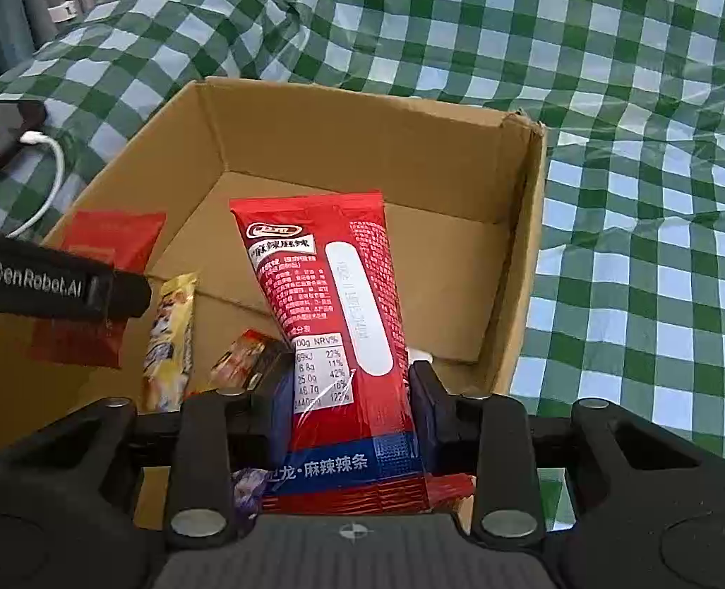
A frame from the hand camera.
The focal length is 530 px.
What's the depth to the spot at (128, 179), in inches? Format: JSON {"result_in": 14.1}
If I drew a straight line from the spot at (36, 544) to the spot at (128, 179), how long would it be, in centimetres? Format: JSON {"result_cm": 35.6}
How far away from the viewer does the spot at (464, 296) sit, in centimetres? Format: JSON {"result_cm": 37.7}
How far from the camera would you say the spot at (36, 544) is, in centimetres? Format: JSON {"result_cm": 4.8}
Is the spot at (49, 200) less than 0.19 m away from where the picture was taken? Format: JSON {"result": false}
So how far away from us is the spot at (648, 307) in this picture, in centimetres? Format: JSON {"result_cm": 38.3}
